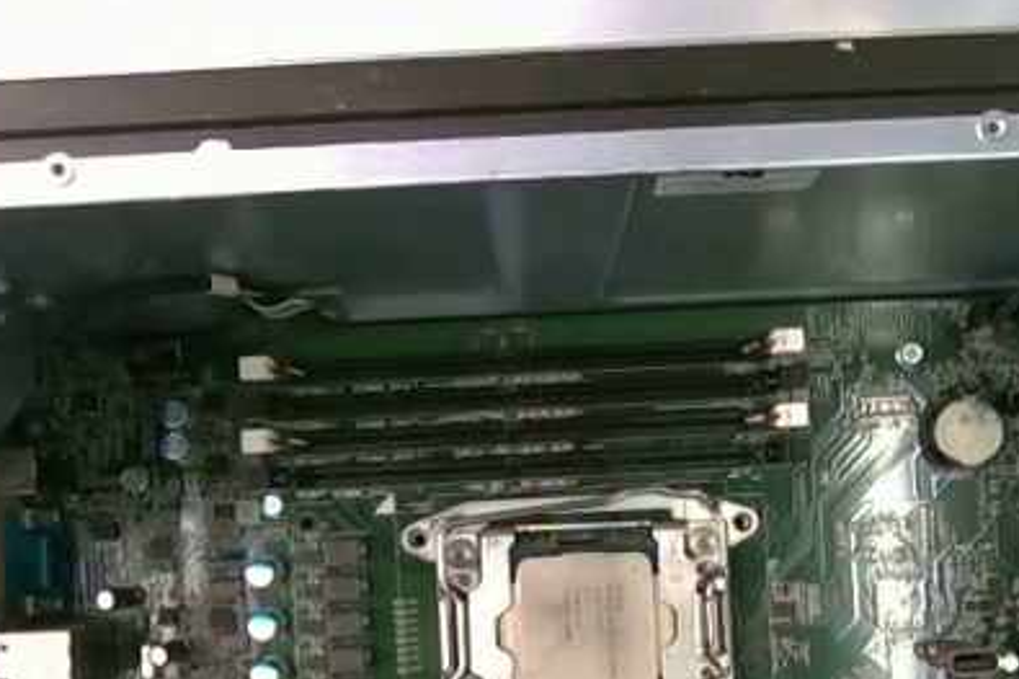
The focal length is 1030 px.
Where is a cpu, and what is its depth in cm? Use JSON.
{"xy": [586, 638], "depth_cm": 28.9}
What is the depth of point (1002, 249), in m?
0.247
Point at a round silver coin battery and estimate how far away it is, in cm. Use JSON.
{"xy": [960, 432], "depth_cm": 29.3}
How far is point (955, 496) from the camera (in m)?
0.299
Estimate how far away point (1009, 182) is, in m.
0.173
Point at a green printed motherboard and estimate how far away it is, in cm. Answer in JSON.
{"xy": [878, 638], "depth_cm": 29.8}
